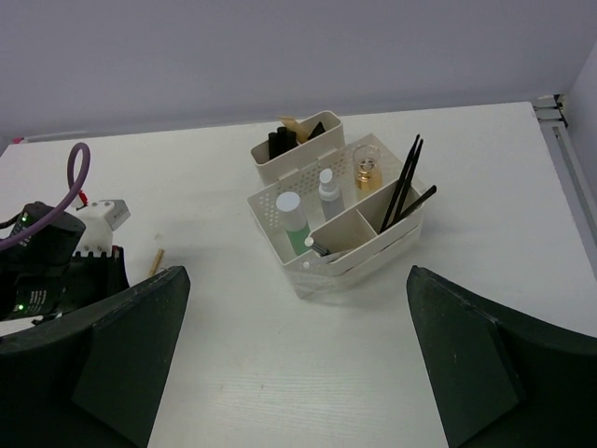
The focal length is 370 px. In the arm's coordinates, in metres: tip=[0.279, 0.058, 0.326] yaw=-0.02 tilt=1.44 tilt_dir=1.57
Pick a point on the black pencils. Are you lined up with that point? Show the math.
Black pencils: pixel (403, 191)
Spot straight below the gripper: (353, 397)
Offset right in the picture ≈ 0.077 m
Offset up in the picture ≈ 0.181 m
Picture right, in the arm's axes = (cos(yaw), sin(yaw)) = (cos(-0.02), sin(-0.02)) = (1.000, -0.020)
Picture up, in the arm's axes = (-sin(yaw), cos(yaw)) = (0.020, 1.000)
Move = offset right × picture right + offset up × picture up = 0.077 × (1.000, -0.020) + 0.181 × (0.020, 1.000) = (0.081, 0.179) m
Target = tip + move = (0.279, 0.058) + (0.081, 0.179) = (0.360, 0.237) m
Distance to move = √(0.081² + 0.179²) = 0.196 m
Lined up (within 0.02 m)? 0.196 ≥ 0.02, so no
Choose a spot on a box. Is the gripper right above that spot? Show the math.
Box: pixel (354, 255)
Spot straight below the gripper: (353, 397)
Offset right in the picture ≈ 0.020 m
Offset up in the picture ≈ 0.116 m
Picture right, in the arm's axes = (cos(yaw), sin(yaw)) = (cos(-0.02), sin(-0.02)) = (1.000, -0.020)
Picture up, in the arm's axes = (-sin(yaw), cos(yaw)) = (0.020, 1.000)
Move = offset right × picture right + offset up × picture up = 0.020 × (1.000, -0.020) + 0.116 × (0.020, 1.000) = (0.022, 0.116) m
Target = tip + move = (0.279, 0.058) + (0.022, 0.116) = (0.301, 0.174) m
Distance to move = √(0.022² + 0.116²) = 0.118 m
Lined up (within 0.02 m)? 0.118 ≥ 0.02, so no
